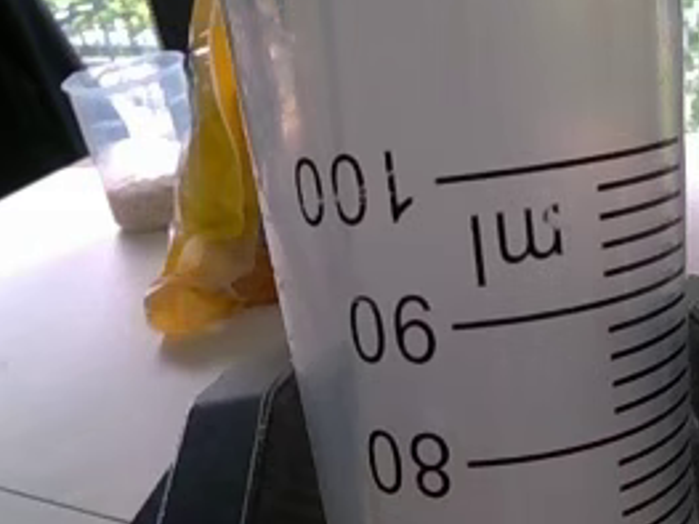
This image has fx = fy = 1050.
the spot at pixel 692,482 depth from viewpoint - 3.2 inches
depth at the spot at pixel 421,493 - 3.1 inches
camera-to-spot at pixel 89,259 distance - 24.5 inches
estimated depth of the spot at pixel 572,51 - 2.8 inches
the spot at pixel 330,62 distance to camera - 2.9 inches
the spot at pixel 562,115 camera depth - 2.8 inches
